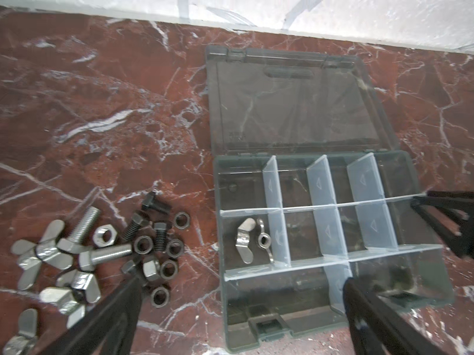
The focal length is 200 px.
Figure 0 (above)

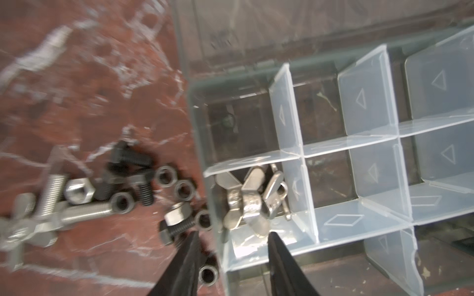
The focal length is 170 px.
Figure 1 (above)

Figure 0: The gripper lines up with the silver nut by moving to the left.
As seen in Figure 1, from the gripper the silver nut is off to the left.
